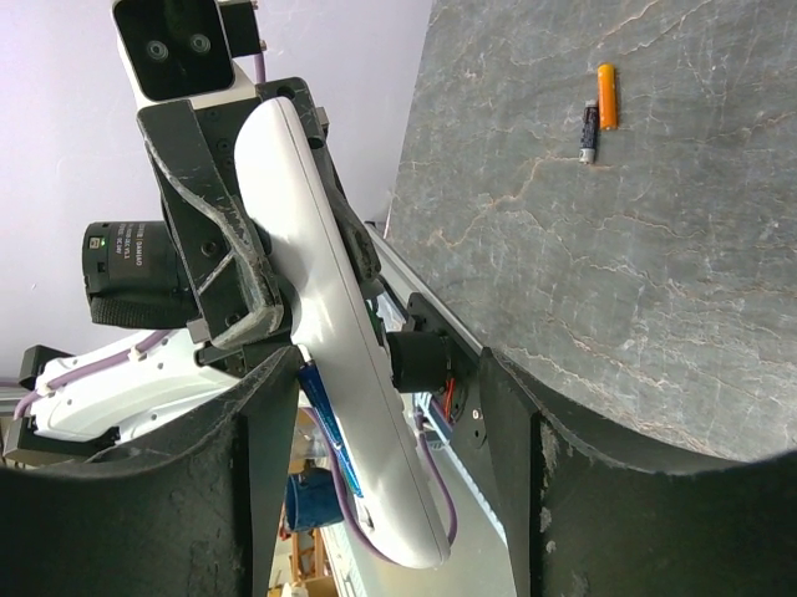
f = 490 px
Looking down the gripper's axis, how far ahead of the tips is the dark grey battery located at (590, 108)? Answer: ~23.2 centimeters
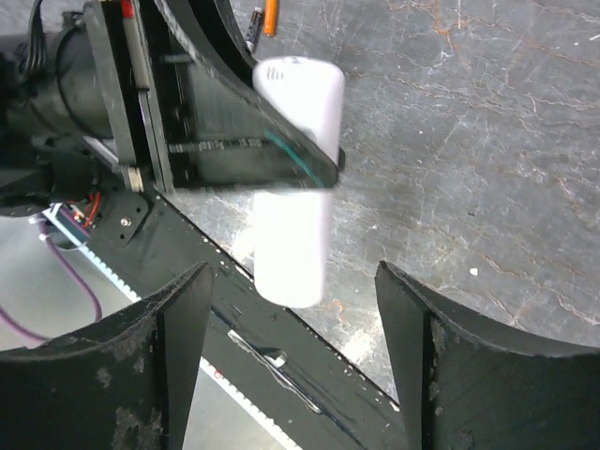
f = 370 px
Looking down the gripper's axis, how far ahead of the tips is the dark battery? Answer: ~30.1 centimeters
